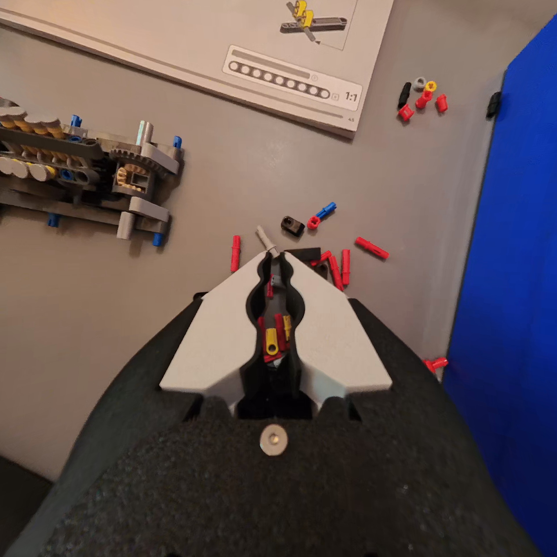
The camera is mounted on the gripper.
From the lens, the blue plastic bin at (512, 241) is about 13 cm away.
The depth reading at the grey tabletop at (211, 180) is 16 cm.
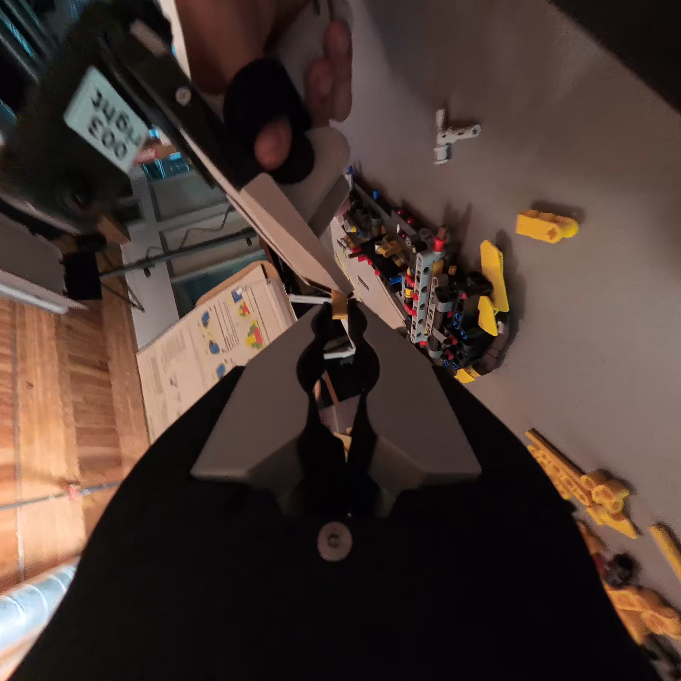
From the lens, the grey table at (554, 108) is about 10 cm away.
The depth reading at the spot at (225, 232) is 489 cm.
